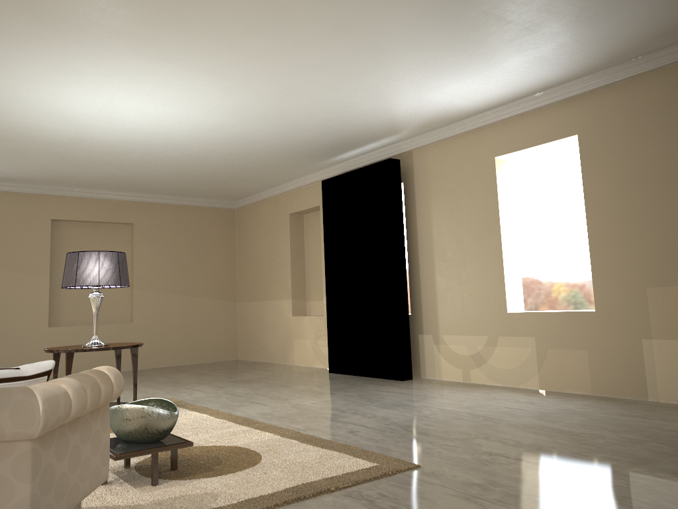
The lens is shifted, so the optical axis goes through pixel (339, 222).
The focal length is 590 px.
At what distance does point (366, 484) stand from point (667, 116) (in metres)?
3.18

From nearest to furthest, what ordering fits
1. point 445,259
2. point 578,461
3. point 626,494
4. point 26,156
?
point 626,494, point 578,461, point 445,259, point 26,156

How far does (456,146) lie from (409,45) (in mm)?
1845

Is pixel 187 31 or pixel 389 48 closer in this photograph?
pixel 187 31

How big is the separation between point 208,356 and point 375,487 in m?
6.37

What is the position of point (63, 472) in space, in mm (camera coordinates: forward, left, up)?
(1679, 790, -713)

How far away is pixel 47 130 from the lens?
17.1 feet

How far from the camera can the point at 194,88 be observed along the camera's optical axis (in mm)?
4361

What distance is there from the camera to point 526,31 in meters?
3.65

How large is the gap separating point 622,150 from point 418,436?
2.53 m

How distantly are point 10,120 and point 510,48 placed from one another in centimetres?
403

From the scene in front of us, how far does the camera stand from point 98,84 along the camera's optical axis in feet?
13.8

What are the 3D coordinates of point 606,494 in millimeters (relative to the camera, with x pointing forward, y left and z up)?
(2163, -985, -999)

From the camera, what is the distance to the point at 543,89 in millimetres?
4670

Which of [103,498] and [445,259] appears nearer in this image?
[103,498]

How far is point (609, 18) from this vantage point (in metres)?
3.52

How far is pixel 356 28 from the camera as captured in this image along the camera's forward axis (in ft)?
11.6

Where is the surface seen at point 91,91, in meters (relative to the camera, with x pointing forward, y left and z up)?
(4.33, 1.83, 0.97)

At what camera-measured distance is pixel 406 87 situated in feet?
14.8

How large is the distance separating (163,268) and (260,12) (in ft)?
18.2

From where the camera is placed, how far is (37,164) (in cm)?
635

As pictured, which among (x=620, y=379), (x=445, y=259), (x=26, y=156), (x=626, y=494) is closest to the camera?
(x=626, y=494)
